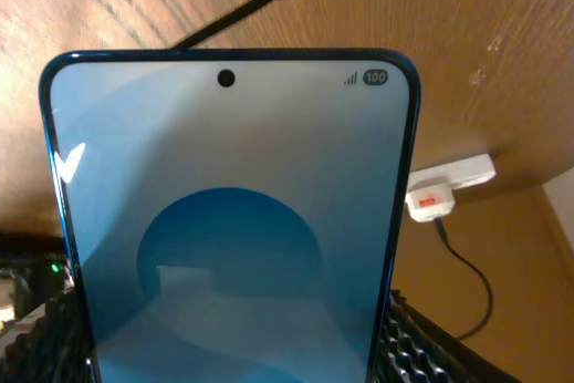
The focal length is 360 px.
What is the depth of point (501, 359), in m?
0.68
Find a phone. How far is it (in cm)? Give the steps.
Pixel: (230, 152)
Endpoints: (62, 216), (400, 216)
Apparent size = 400 - 62 = 338 px
Physical size: about 7.6 cm
Distance = focal length * physical size / apparent size = 360 * 7.6 / 338 = 8.1 cm
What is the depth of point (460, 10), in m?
0.18
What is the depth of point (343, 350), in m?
0.09
